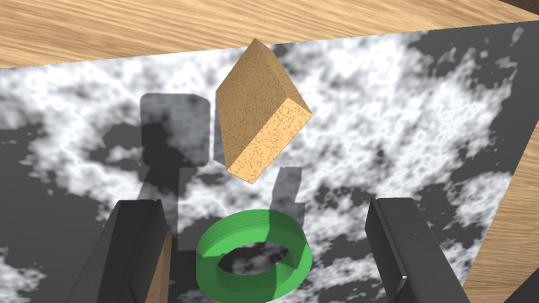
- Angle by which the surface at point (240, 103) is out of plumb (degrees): 0
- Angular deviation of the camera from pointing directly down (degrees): 35
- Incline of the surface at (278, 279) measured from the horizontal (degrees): 90
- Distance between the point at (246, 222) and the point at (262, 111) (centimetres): 16
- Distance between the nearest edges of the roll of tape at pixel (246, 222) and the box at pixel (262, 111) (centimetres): 11
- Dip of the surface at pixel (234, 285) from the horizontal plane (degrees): 90
